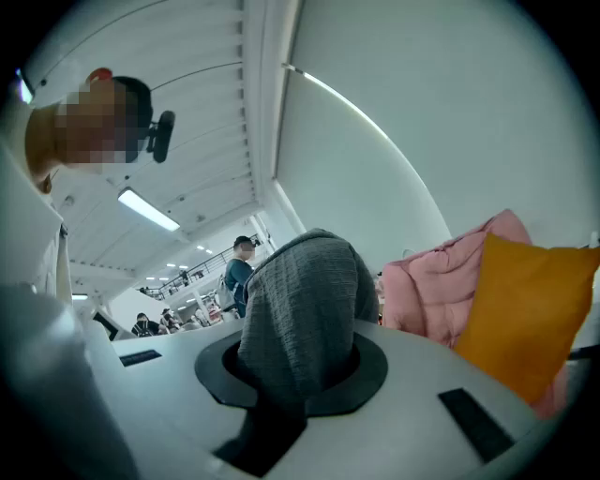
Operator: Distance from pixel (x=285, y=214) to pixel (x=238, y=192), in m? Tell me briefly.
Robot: Going straight from pixel (x=238, y=192) to pixel (x=285, y=214) covers 1.33 m.
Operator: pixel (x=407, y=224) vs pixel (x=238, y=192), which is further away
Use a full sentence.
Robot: In terms of distance to the camera, between pixel (x=407, y=224) and pixel (x=238, y=192) the larger belongs to pixel (x=238, y=192).
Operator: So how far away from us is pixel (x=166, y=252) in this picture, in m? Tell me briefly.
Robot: The distance between the lens and pixel (x=166, y=252) is 2.80 m.
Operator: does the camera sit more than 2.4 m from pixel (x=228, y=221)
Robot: yes
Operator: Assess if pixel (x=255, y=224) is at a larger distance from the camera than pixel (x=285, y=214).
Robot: yes
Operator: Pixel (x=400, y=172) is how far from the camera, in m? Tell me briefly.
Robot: Pixel (x=400, y=172) appears at a camera distance of 0.71 m.
